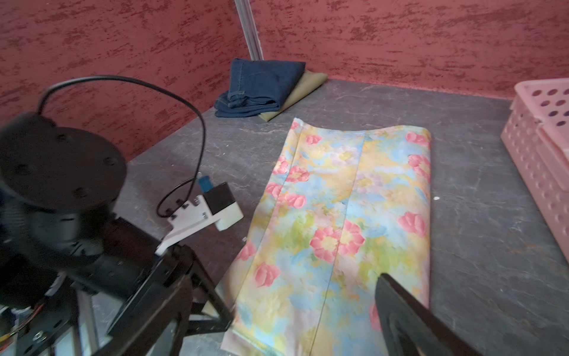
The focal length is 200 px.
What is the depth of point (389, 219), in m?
0.26
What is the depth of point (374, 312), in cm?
20.6
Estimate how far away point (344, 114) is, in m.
0.47
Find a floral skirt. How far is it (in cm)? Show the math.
Location: (338, 227)
Endpoints: (247, 236), (429, 238)
Apparent size = sqrt((429 - 247)**2 + (238 - 236)**2) = 182 px
Physical size ~ 23.5 cm
Distance from the camera = focal length * physical size / apparent size = 200 * 23.5 / 182 = 25.8 cm
